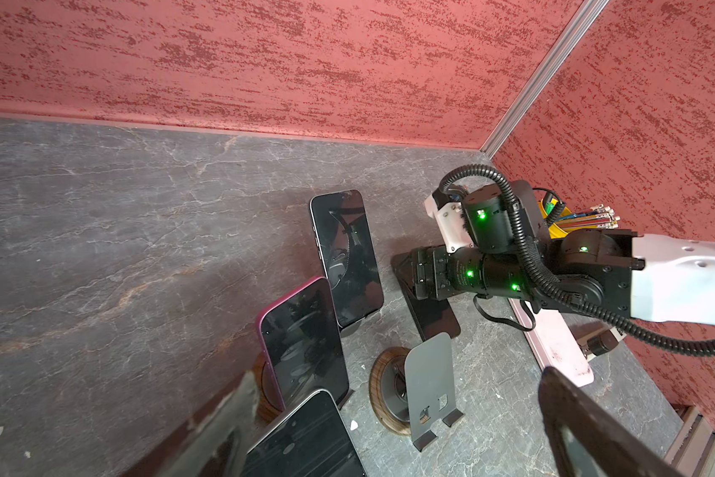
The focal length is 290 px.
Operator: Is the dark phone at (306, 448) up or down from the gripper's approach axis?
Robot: down
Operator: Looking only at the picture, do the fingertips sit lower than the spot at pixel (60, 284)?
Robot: yes
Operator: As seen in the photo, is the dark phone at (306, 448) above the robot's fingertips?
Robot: no
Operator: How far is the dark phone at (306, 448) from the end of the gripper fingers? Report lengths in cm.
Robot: approximately 14.4 cm
